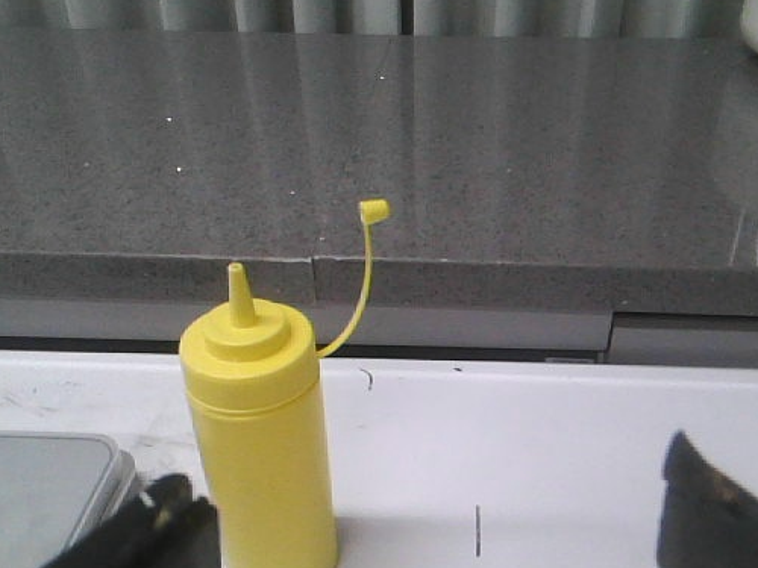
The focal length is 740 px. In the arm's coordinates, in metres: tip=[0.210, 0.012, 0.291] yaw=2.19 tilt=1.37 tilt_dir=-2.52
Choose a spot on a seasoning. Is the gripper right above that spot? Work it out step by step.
Seasoning: pixel (259, 456)
Spot straight below the gripper: below the image
Gap right in the image ≈ -0.083 m
Gap up in the image ≈ 0.172 m
Image right, in the arm's axes = (cos(yaw), sin(yaw)) = (cos(2.19), sin(2.19)) = (-0.580, 0.814)
Image up, in the arm's axes = (-sin(yaw), cos(yaw)) = (-0.814, -0.580)
Move = gap right * image right + gap up * image up = -0.083 * (-0.580, 0.814) + 0.172 * (-0.814, -0.580) = (-0.092, -0.167) m
Goal = tip + move = (0.210, 0.012) + (-0.092, -0.167) = (0.118, -0.155) m
Distance to move = sqrt((-0.092)^2 + (-0.167)^2) = 0.191 m
Lined up (within 0.02 m)? 0.191 >= 0.02, so no
